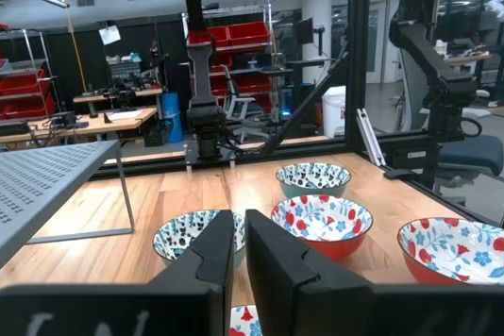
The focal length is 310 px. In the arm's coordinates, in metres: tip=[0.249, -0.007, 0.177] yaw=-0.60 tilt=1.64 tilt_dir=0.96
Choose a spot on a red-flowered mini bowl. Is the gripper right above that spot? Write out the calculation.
Red-flowered mini bowl: pixel (327, 220)
Going straight down, the gripper lands: below the image
Gap right in the image ≈ 0.136 m
Gap up in the image ≈ 0.290 m
Image right, in the arm's axes = (cos(yaw), sin(yaw)) = (cos(-0.60), sin(-0.60)) = (0.825, -0.565)
Image up, in the arm's axes = (-sin(yaw), cos(yaw)) = (0.565, 0.825)
Move = gap right × image right + gap up × image up = 0.136 × (0.825, -0.565) + 0.290 × (0.565, 0.825) = (0.276, 0.162) m
Goal = tip + move = (0.249, -0.007) + (0.276, 0.162) = (0.525, 0.155) m
Length of the move = √(0.276² + 0.162²) = 0.320 m
Lined up (within 0.02 m)? 0.320 ≥ 0.02, so no
